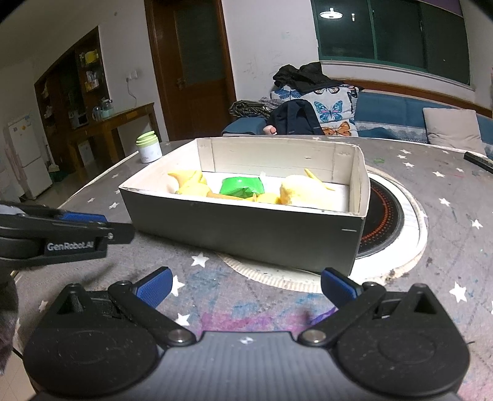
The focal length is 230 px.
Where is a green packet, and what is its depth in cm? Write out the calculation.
Pixel: (242, 186)
Opposite edges: (221, 186), (264, 188)
Size in the image = sqrt((264 - 221)^2 + (188 - 186)^2) = 43 px
Real size ≈ 5.8 cm
Depth = focal length * real size / size in the image = 230 * 5.8 / 43 = 31.0 cm
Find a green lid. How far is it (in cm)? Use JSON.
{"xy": [147, 138], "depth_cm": 55.0}
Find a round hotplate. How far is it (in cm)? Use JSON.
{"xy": [385, 221], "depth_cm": 25.9}
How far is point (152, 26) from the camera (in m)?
1.643
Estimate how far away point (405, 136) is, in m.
1.449
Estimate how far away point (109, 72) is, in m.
2.060
